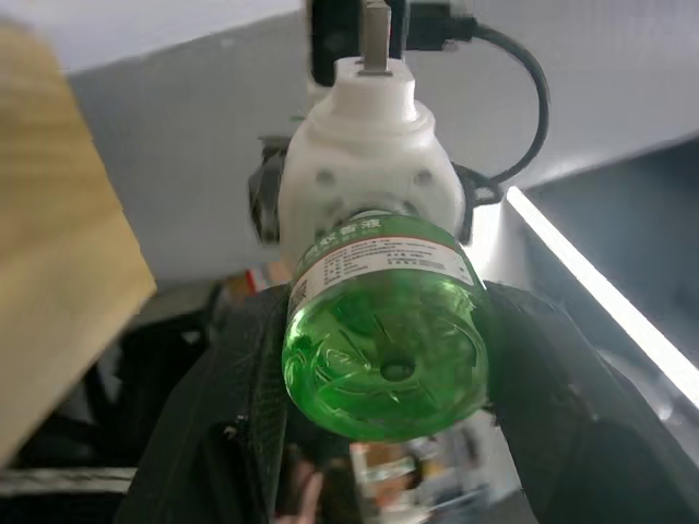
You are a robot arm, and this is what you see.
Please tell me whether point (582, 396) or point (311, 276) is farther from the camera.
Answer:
Point (311, 276)
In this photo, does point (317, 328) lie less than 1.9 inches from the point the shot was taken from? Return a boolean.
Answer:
False
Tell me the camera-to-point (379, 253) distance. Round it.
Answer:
~3 inches
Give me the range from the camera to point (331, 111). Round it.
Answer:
~4 inches
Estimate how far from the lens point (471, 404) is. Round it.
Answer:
~3 inches
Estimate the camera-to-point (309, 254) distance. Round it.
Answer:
~4 inches
